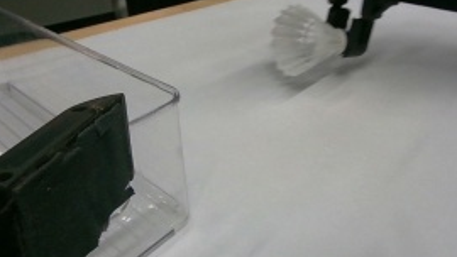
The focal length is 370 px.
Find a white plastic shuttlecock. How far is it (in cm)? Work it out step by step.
Pixel: (307, 41)
Opposite edges: (288, 6), (318, 63)
Size in pixels = sqrt((318 - 288)^2 + (63 - 6)^2) = 64 px
Physical size: about 5.9 cm
Distance = focal length * physical size / size in pixels = 370 * 5.9 / 64 = 34.1 cm
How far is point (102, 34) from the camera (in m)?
0.45
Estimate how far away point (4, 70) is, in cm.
32.0
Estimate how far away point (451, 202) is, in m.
0.22
